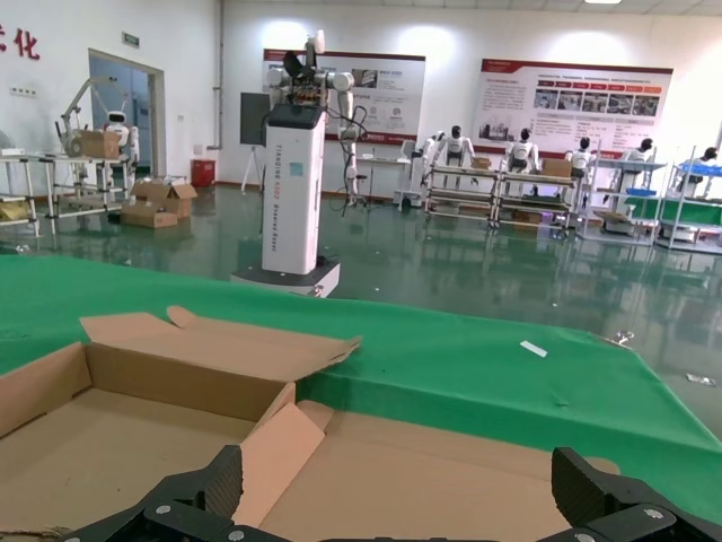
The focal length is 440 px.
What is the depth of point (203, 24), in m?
6.366
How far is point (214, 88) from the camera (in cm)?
678.7
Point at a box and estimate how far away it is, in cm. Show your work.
Pixel: (553, 168)
Endpoints: (543, 166), (571, 169)
Apparent size = sqrt((571 - 543)^2 + (169 - 166)^2) = 28 px
True size: about 35.2 cm
Distance = focal length * true size / apparent size = 440 * 35.2 / 28 = 553.1 cm
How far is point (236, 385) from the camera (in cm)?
45.6
